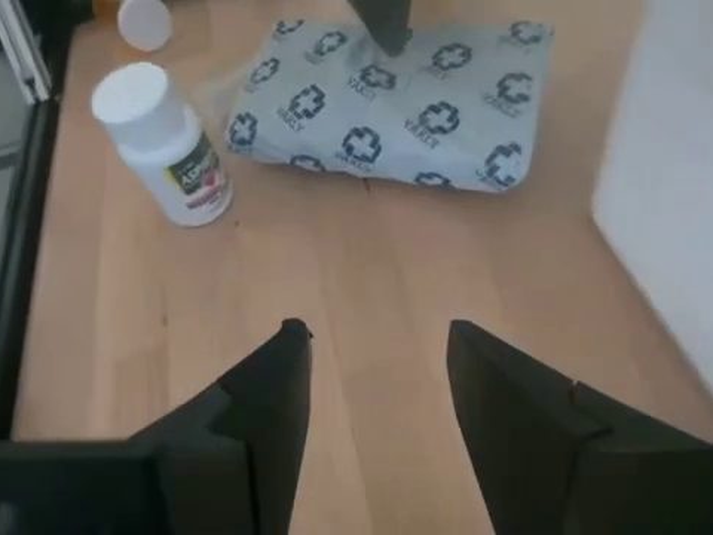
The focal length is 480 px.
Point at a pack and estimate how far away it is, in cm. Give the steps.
Location: (394, 104)
Edge pixels: (245, 75), (540, 110)
Size in pixels = √((540 - 245)² + (110 - 75)²) = 297 px
Physical size ≈ 18.8 cm
Distance from the camera = focal length × physical size / size in pixels = 480 × 18.8 / 297 = 30.4 cm
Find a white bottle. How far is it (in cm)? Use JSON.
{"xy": [165, 141], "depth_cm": 25.8}
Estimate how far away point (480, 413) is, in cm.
9.0
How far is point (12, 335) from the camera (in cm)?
29.5
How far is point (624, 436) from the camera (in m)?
0.06
